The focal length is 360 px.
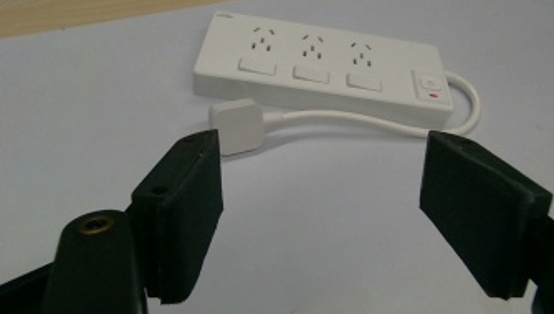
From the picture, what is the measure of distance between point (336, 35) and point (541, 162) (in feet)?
0.689

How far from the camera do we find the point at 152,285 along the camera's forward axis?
0.252 feet

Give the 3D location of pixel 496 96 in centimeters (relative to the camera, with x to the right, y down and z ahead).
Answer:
(21.4, -5.9, 33.4)

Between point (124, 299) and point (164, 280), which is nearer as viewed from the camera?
point (124, 299)

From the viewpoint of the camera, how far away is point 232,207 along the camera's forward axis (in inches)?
9.65

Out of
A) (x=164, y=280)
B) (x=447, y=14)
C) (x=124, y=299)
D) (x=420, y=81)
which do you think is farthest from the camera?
(x=447, y=14)

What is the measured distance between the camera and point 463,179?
0.088m

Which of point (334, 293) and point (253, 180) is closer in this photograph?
point (334, 293)

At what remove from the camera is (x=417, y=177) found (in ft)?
0.886

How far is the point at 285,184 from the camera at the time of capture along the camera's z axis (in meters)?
0.257

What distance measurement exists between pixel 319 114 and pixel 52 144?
0.638ft

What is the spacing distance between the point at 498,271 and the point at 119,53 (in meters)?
0.331

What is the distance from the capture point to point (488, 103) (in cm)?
32.8

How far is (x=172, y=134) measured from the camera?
10.89 inches

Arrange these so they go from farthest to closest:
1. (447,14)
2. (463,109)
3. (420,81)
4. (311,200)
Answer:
(447,14) → (463,109) → (420,81) → (311,200)

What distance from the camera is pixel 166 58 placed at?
12.80 inches

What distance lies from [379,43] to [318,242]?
0.196 metres

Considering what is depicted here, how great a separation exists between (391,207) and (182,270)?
20.3 centimetres

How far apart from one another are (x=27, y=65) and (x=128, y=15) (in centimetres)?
12.0

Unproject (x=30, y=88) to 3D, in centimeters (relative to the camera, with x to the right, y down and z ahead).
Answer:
(-19.3, -5.4, 29.1)

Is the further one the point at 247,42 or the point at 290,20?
the point at 290,20

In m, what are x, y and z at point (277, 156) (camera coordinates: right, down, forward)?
(0.000, -0.001, 0.272)

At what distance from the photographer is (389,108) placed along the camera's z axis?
28.8 cm
